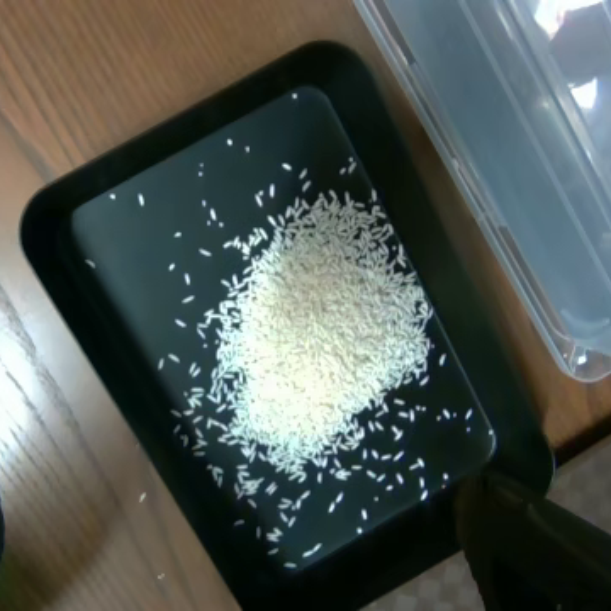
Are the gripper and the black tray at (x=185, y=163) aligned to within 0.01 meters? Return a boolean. false
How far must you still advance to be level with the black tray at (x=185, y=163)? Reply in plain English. The approach-axis offset between the TCP and the black tray at (x=185, y=163) is 22.9 centimeters.
